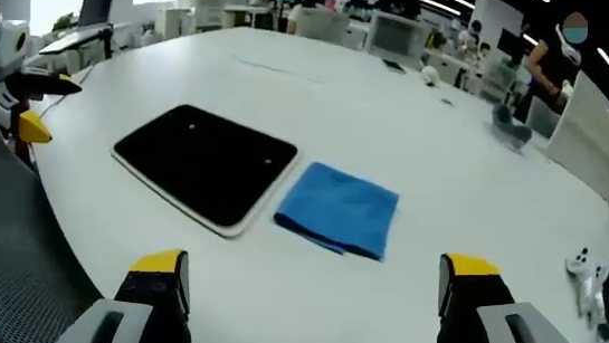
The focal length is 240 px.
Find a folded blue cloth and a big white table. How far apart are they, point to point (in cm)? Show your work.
Folded blue cloth: pixel (340, 207), depth ≈ 23.4 cm
Big white table: pixel (402, 156), depth ≈ 35.1 cm
Gap across the image ≈ 12.8 cm
Depth gap = 35.1 − 23.4 = 11.7 cm
Distance = √(gap across the image² + depth gap²) = √(12.8² + 11.7²) = 17.3 cm
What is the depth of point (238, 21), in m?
3.869
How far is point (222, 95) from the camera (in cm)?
42.4
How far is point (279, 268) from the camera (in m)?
0.180
